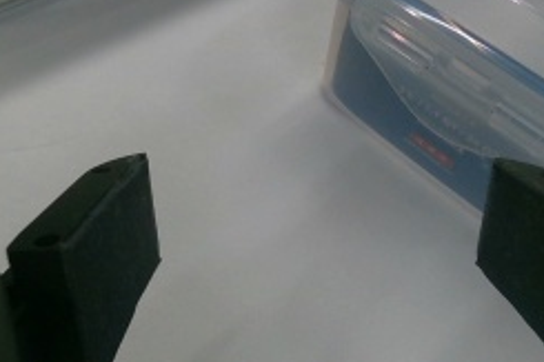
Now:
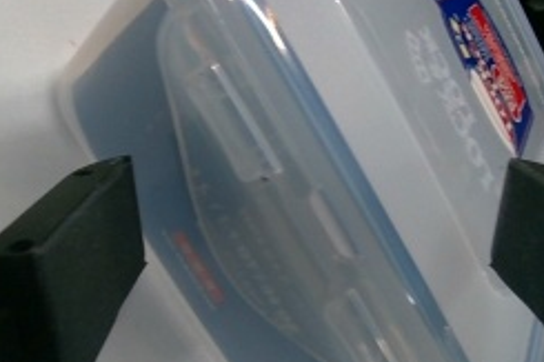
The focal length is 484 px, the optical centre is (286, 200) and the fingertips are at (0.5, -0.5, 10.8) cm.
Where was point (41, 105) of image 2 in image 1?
[318, 102]
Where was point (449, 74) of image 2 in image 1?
out of view
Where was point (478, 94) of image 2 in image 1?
out of view
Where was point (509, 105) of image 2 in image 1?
out of view
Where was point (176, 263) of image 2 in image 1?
[418, 153]
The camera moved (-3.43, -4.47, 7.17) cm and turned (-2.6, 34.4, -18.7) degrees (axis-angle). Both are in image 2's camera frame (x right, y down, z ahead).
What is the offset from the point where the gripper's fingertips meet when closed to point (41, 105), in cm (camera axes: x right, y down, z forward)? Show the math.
Same point in image 1: (318, 102)
Lens distortion: small
With the camera's turn undone = (318, 102) rotated by (2.6, -34.4, 18.7) degrees = (46, 29)
Parallax in y = 29 - 105 = -76 px
Pixels from centre = 29 - 200 = -171 px
Depth = (focal length * move down - pixels from centre * move ahead) / parallax = (484 * (-4.47) - (-171) * 7.17) / (-76) = (-2163.48 - (-1226.07)) / (-76) = -937.41 / (-76) = 12.3 cm
Right of the camera = (x - centre x) * depth / focal length = (41 - 286) * 12.3 / 484 = -6.2 cm
Down from the camera = (y - centre y) * depth / focal length = (105 - 200) * 12.3 / 484 = -2.4 cm
From the fingertips = (right, down, depth) - fingertips = (-6.2, -2.4, 12.3) - (0.5, -0.5, 10.8) = (-6.7, -1.9, 1.5) cm
Is that point where the fingertips would close? no
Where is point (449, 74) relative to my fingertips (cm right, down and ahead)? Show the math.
Same point in image 1: out of view, so can't triangulate
Depth ≈ 11.6 cm
Right of the camera = (x - centre x) * depth / focal length = (449 - 286) * 11.6 / 484 = 3.9 cm
Down from the camera = (y - centre y) * depth / focal length = (74 - 200) * 11.6 / 484 = -3.0 cm
From the fingertips = (right, down, depth) - fingertips = (3.9, -3.0, 11.6) - (0.5, -0.5, 10.8) = (3.4, -2.5, 0.8) cm
Is that point where the fingertips would close? no
